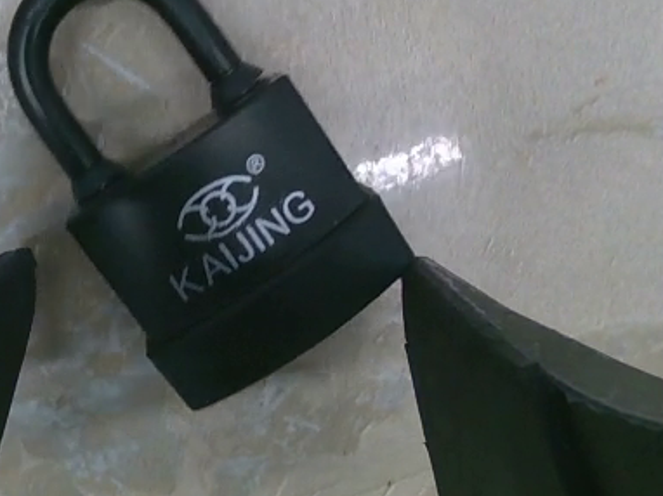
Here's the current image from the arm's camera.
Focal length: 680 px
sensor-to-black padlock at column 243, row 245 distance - 130mm.
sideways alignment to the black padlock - 6mm right.
